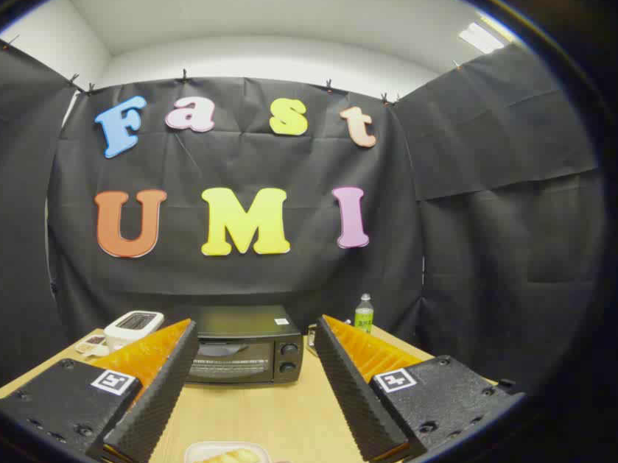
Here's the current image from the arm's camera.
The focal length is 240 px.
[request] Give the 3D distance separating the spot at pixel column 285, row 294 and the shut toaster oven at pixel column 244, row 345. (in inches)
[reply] 17.4 inches
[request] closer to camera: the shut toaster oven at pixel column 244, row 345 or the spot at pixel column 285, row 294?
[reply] The shut toaster oven at pixel column 244, row 345
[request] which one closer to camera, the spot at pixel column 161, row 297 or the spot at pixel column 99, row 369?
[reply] The spot at pixel column 99, row 369
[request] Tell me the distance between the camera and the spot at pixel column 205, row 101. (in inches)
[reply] 33.8 inches
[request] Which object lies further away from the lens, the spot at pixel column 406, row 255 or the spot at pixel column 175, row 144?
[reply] The spot at pixel column 406, row 255
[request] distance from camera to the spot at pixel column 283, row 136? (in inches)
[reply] 39.0 inches
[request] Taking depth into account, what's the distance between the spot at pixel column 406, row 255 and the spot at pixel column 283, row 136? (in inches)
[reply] 33.6 inches
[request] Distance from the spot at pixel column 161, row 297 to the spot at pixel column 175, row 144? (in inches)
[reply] 27.8 inches
